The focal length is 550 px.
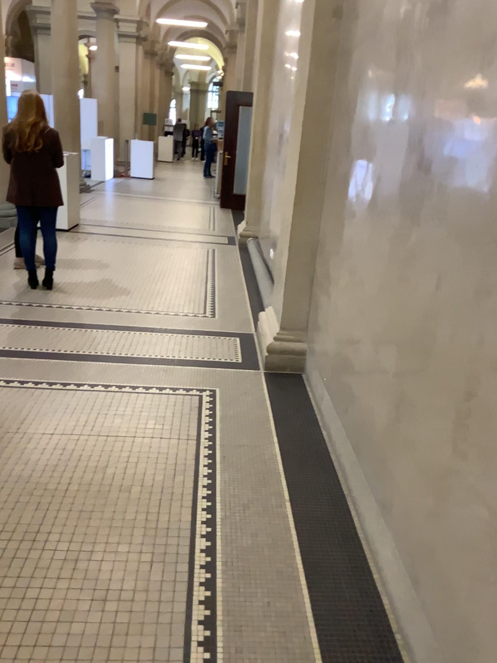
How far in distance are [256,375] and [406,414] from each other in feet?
6.01

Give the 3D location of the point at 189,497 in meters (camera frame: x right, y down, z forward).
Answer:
(-0.26, 0.72, 2.36)

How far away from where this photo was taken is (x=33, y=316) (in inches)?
170

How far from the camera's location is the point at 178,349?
12.8 feet

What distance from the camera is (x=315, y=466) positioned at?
2664 millimetres

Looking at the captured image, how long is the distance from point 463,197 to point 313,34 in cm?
212

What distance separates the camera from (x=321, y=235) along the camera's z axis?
3357mm

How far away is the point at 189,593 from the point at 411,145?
68.4 inches

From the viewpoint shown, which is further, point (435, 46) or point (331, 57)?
point (331, 57)

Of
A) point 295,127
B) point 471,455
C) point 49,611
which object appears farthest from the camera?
point 295,127

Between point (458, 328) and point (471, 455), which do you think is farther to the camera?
point (458, 328)

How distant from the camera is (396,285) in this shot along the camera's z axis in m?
2.03

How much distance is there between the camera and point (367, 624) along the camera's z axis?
1811mm

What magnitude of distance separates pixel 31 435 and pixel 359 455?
5.24ft

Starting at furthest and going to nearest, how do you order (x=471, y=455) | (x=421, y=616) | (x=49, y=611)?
(x=49, y=611), (x=421, y=616), (x=471, y=455)

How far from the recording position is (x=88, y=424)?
2.85 metres

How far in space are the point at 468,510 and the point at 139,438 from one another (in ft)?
5.87

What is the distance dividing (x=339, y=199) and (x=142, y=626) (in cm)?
218

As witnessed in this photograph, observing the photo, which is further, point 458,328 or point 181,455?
point 181,455

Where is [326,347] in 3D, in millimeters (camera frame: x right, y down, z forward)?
(433, 99, 3104)

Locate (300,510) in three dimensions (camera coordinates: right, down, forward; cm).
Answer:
(22, 77, 234)

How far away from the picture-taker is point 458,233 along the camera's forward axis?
153 cm

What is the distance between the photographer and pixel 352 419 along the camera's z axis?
2.51 m
